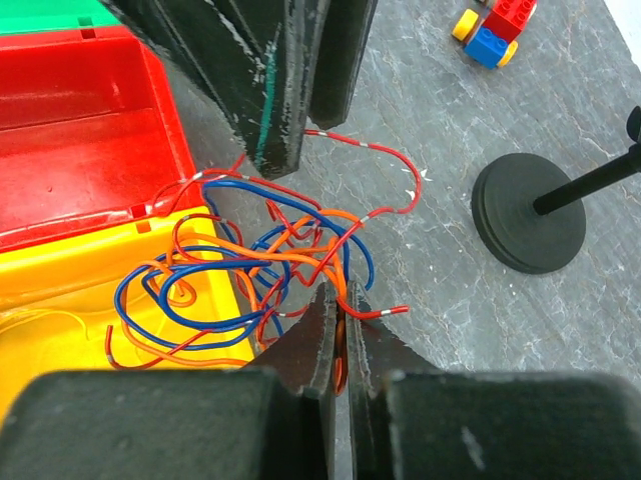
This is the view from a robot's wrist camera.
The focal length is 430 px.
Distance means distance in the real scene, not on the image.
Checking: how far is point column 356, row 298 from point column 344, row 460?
Roughly 4.2 cm in a straight line.
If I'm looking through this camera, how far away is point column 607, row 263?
I'd say 40.1 cm.
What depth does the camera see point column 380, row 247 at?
35.1 cm or so.
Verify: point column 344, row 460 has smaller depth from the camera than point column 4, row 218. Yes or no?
Yes.
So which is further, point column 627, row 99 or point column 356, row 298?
Point column 627, row 99 is the farther one.
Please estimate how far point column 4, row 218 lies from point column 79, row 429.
About 32.1 cm apart.
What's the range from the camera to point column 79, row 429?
Looks like 3.2 cm.
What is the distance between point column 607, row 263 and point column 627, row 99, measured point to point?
Best guess: 20.6 cm.
